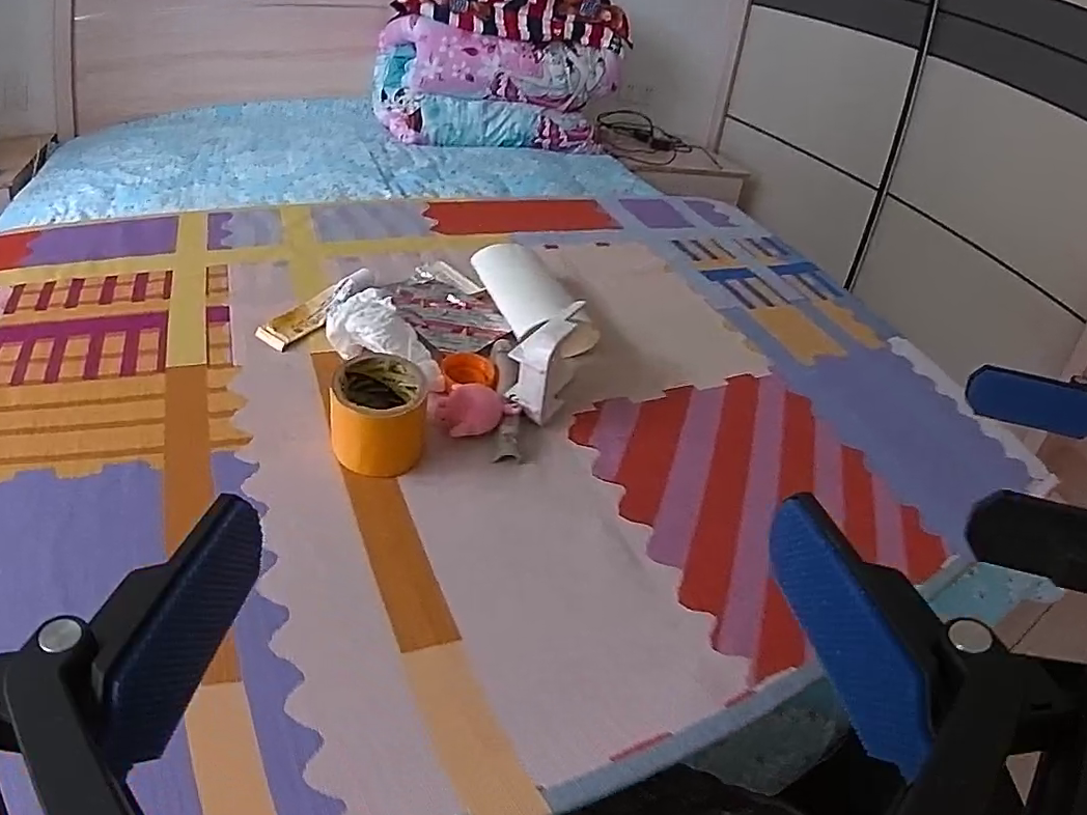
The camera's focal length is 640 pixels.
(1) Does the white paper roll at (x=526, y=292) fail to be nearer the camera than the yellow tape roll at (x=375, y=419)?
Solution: yes
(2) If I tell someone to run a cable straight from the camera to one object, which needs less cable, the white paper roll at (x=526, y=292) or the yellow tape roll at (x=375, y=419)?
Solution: the yellow tape roll
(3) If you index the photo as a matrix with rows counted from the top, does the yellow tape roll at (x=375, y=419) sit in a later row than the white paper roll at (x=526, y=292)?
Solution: yes
